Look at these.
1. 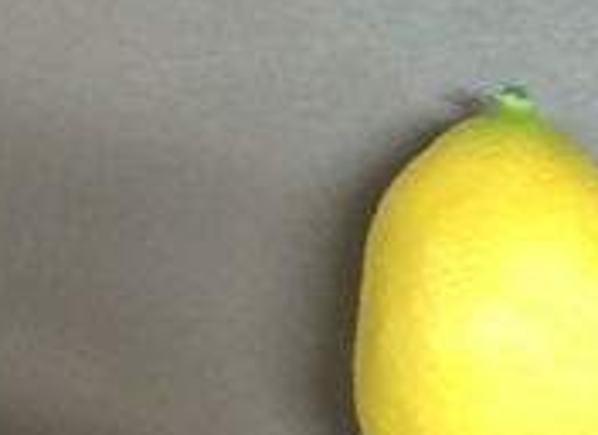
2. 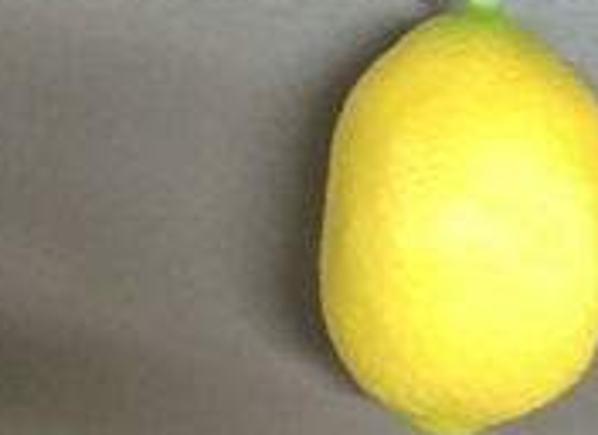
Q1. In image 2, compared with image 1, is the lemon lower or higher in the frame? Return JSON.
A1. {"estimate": "higher"}

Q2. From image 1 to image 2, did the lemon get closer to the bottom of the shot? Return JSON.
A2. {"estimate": "no"}

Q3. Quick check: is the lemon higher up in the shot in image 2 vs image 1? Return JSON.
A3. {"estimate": "yes"}

